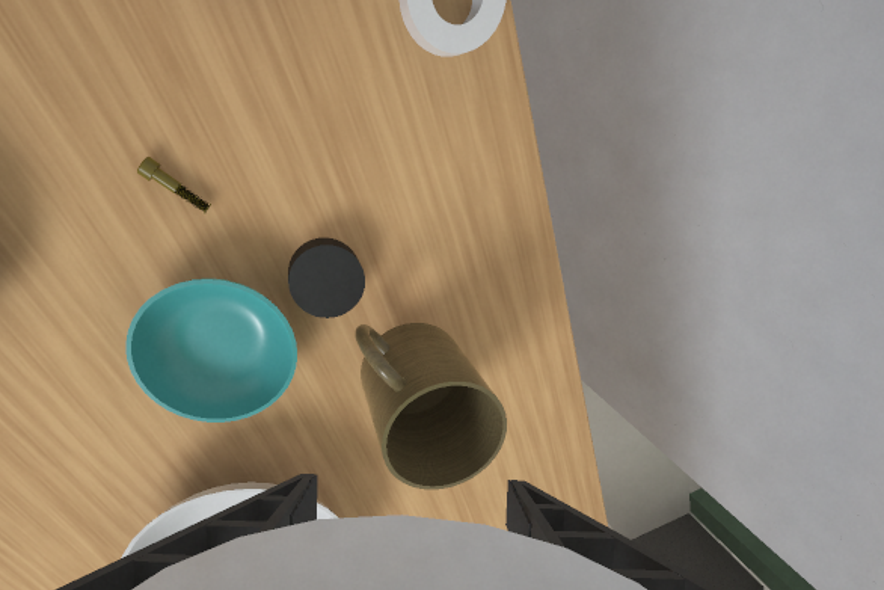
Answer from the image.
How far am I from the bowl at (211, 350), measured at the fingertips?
I estimate 25.6 centimeters.
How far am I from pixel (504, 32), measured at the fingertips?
I estimate 30.4 centimeters.
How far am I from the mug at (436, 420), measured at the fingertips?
I estimate 26.0 centimeters.
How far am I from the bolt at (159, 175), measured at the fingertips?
I estimate 25.7 centimeters.
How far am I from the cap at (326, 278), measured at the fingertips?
I estimate 21.5 centimeters.
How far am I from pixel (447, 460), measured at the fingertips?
I estimate 22.0 centimeters.
